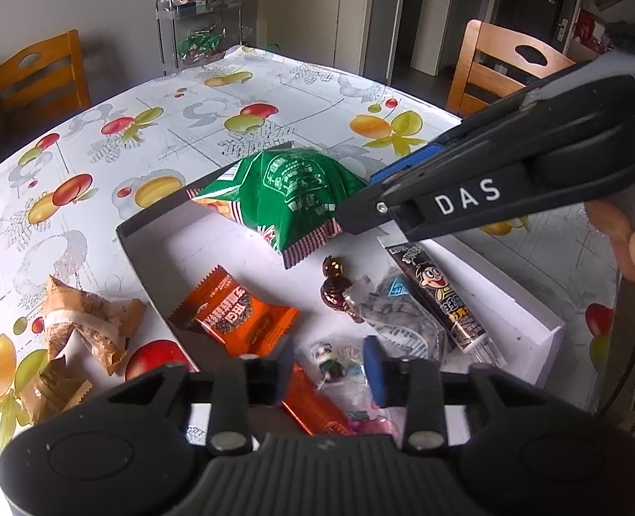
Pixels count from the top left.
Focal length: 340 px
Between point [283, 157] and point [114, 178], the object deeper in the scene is point [114, 178].
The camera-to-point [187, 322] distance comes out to 20.7 cm.
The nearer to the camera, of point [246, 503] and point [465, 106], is point [246, 503].
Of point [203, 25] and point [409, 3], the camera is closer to point [203, 25].
